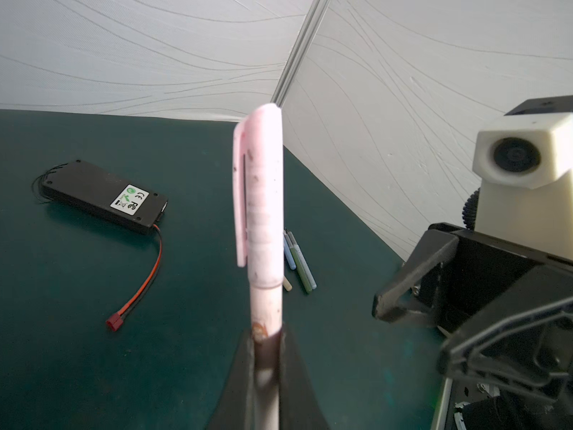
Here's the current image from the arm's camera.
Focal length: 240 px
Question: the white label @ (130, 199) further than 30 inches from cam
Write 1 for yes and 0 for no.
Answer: 0

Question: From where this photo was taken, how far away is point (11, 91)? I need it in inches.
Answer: It's about 13.5 inches away.

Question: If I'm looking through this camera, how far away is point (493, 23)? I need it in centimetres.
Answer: It's 49.2 centimetres away.

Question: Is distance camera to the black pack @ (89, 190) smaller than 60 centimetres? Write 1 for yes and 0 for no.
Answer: 1

